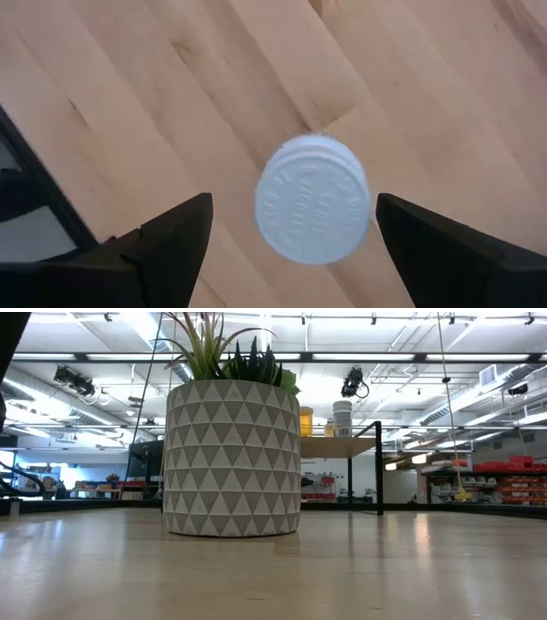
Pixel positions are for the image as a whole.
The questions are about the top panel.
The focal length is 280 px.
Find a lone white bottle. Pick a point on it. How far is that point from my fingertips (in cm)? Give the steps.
Where the fingertips would meet: at (298, 203), depth ≈ 10.9 cm
Lone white bottle: at (312, 210), depth ≈ 9.6 cm
Forward = object depth - fingertip depth = 9.6 - 10.9 = -1.3 cm
Right of the fingertips ≈ 0.4 cm
Down from the fingertips ≈ 0.0 cm
Distance = sqrt(forward^2 + right^2 + down^2) = sqrt((-1.3)^2 + 0.4^2 + 0.0^2) = 1.4 cm
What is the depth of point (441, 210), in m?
0.182
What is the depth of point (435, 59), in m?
0.171
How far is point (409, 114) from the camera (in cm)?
17.8
